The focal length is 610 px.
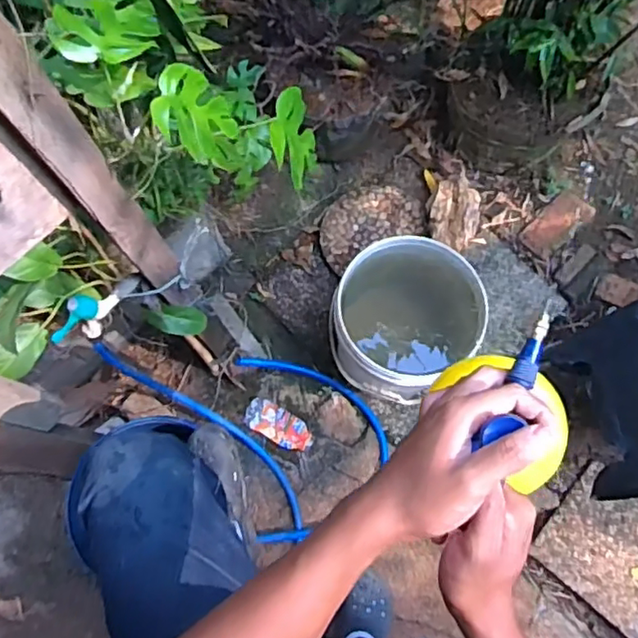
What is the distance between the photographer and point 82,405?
1.48 m

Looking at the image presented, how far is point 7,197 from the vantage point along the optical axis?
72.0 centimetres

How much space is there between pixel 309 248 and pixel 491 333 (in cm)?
52.4

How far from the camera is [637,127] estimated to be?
1.76m

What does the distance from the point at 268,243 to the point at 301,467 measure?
0.59m

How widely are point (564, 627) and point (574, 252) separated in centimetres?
90.0

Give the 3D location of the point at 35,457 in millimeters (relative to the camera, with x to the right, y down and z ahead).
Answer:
(-504, 246, 1091)

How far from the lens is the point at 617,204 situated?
5.538ft

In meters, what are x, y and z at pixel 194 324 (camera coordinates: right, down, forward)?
(-0.234, 0.010, 1.155)

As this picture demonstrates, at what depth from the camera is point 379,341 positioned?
107.14 inches

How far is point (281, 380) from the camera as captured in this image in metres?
1.51

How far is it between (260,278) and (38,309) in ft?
2.33

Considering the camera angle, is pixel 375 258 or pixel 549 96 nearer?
pixel 375 258

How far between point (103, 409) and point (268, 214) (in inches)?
25.79

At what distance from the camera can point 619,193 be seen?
170.3 centimetres

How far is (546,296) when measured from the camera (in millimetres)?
1584

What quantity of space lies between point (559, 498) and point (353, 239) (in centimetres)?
80.8

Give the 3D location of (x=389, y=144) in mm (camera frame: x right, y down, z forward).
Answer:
(201, -494, 1740)

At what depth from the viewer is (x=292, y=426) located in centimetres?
146.2

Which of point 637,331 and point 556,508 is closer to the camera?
point 637,331

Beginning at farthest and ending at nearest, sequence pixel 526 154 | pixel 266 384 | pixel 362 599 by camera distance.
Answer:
1. pixel 526 154
2. pixel 266 384
3. pixel 362 599

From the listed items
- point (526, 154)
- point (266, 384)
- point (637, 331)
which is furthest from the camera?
point (526, 154)

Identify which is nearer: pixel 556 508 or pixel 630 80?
pixel 556 508
